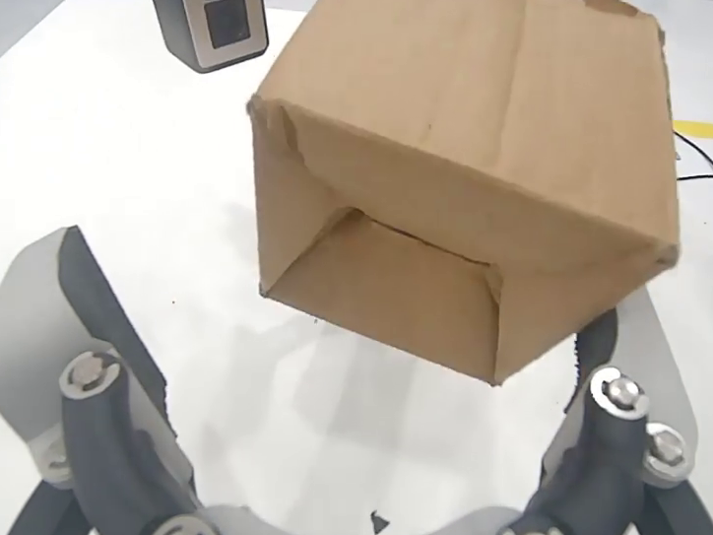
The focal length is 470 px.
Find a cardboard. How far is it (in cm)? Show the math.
Position in the image: (465, 131)
Edges: (263, 81), (678, 232)
Apparent span = √((678 - 263)² + (232 - 81)²) = 442 px
Real span ≈ 7.6 cm
Depth = focal length × real span / apparent span = 470 × 7.6 / 442 = 8.1 cm
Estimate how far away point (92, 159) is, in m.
0.33
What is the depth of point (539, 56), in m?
0.10
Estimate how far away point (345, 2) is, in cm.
9.6
